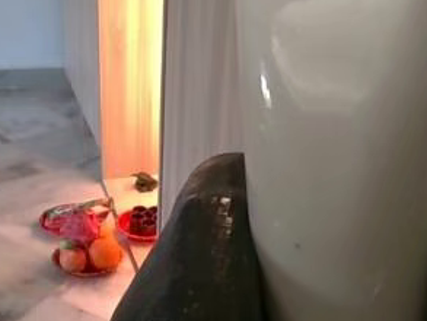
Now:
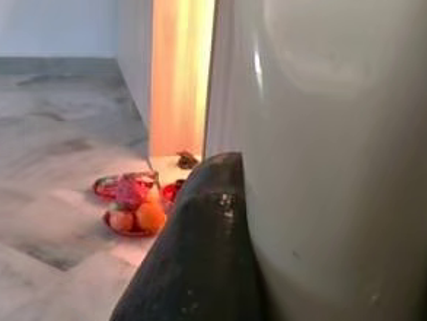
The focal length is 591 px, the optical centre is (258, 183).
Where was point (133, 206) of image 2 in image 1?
[85, 243]
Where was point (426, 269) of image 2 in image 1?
on the gripper
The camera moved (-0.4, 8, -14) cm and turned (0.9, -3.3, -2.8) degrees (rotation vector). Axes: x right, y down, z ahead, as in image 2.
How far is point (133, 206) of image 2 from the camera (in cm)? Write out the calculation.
In image 1: (85, 243)
Lens distortion: small
With the camera's turn undone = (85, 243) rotated by (-0.9, 3.3, 2.8) degrees = (118, 244)
Shift in y = 244 - 206 = 38 px
Pixels from centre = 244 - 183 = 61 px
Depth = (focal length * move down - pixels from centre * move ahead) / shift = (591 * 8 - 61 * (-14)) / 38 = (4728 - (-854)) / 38 = 5582 / 38 = 146.9 cm
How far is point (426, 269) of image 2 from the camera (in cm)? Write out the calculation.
In image 1: it moves with the camera, so can't triangulate
Estimated depth ~ 6.1 cm
